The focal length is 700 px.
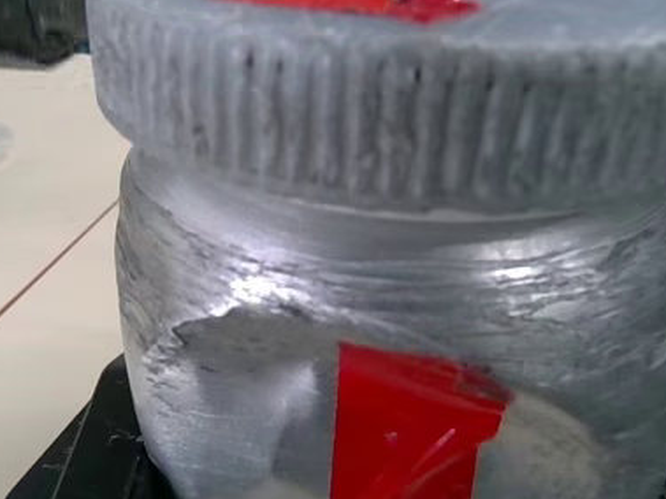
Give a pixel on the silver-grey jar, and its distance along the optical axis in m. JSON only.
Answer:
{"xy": [248, 445], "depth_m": 0.056}

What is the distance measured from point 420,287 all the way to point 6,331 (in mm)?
257

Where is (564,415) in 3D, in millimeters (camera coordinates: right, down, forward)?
(18, 13, 54)

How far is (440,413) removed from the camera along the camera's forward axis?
0.173 feet

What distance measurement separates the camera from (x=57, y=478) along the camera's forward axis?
0.199ft

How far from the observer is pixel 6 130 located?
0.429m

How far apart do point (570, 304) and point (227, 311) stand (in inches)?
1.02

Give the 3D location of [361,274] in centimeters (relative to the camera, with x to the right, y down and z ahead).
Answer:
(0.2, 0.2, 5.1)

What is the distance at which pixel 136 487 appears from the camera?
0.060 meters

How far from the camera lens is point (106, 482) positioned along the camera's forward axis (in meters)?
0.060

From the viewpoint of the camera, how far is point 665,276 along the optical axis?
56 millimetres

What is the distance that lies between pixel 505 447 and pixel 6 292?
0.942 ft

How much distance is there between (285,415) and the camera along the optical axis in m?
0.054

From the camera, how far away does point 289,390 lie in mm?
54
